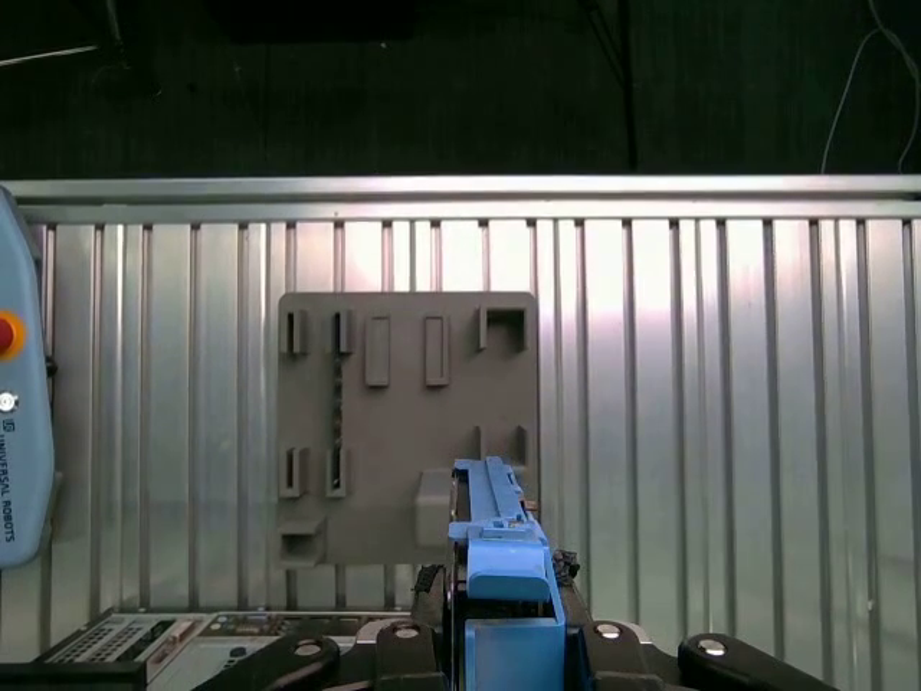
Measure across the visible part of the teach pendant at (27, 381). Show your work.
Actual span ≈ 25.2 cm
Edge pixels: (27, 229), (27, 562)
Span in pixels = 562 − 229 = 333 px
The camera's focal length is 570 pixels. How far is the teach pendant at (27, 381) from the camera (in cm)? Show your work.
Depth = focal length × actual span ÷ span in pixels = 570 × 25.2 ÷ 333 = 43.1 cm
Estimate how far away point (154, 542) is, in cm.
45.5
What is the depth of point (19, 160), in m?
1.272
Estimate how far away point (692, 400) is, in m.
0.466
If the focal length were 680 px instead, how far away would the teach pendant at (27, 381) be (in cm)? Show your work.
Depth = focal length × actual span ÷ span in pixels = 680 × 25.2 ÷ 333 = 51.5 cm
